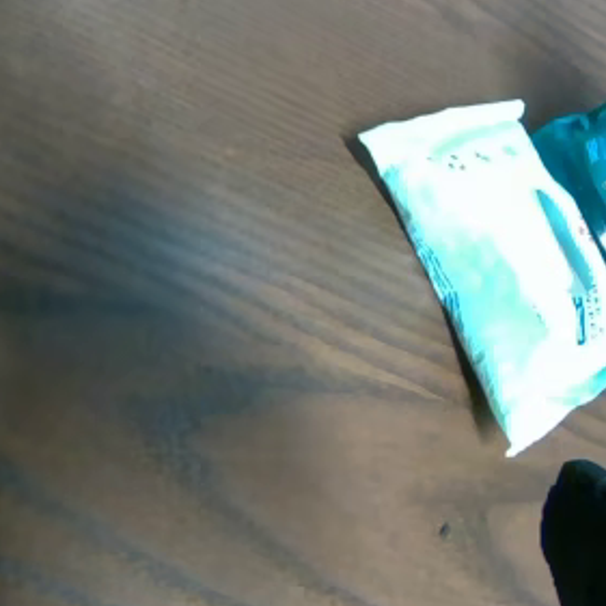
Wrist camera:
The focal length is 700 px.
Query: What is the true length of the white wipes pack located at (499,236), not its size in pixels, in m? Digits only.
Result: 0.114
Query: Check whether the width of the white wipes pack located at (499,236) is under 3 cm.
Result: Nope.
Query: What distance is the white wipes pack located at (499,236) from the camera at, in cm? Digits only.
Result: 24.0
